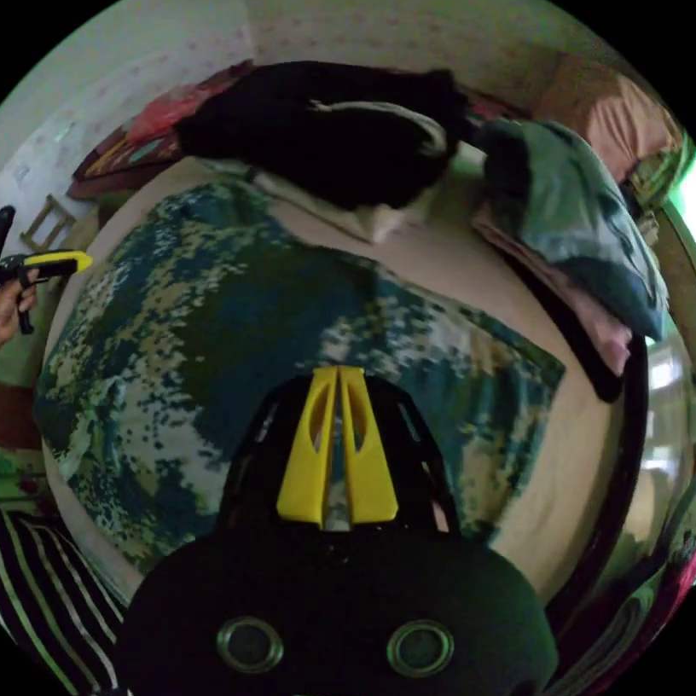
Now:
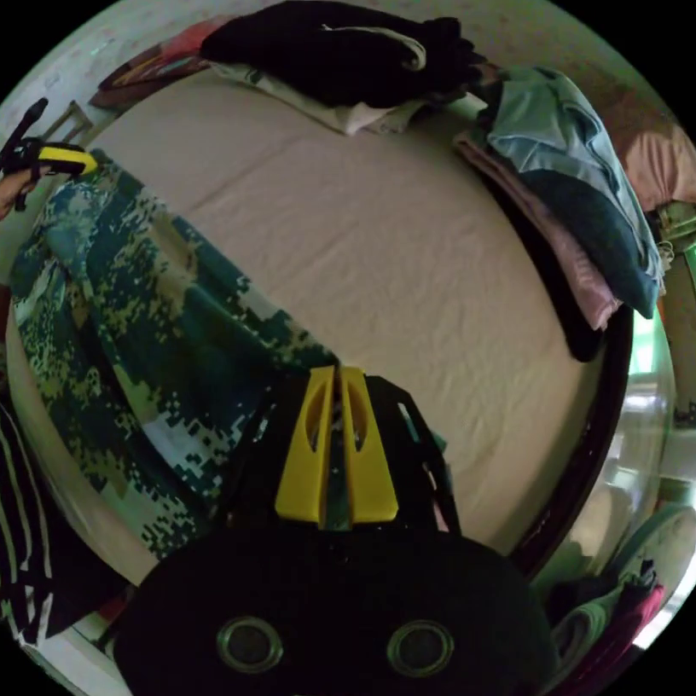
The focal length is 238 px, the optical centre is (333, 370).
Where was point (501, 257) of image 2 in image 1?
[535, 338]
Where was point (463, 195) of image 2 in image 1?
[492, 282]
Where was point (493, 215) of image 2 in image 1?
[520, 293]
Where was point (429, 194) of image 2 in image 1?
[466, 294]
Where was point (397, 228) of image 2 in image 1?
[450, 346]
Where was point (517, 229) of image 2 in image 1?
[541, 299]
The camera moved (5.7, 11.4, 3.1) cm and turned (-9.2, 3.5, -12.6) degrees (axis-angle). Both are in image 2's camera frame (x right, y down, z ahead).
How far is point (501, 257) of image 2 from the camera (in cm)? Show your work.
Match in image 1: (535, 338)
Lens distortion: too large to triangulate
Depth ≈ 23.3 cm
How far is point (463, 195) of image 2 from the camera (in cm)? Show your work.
Match in image 1: (492, 282)
Lens distortion: too large to triangulate
Depth ≈ 23.6 cm
